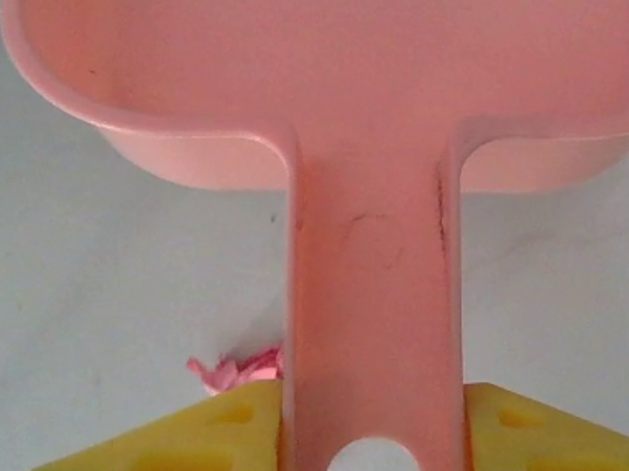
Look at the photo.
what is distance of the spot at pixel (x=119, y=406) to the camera 32.5 centimetres
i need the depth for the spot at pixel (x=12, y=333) 35.0 centimetres
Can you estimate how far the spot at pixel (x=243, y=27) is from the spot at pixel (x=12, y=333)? 27.0 centimetres
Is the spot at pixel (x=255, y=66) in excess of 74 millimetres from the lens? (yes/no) Yes
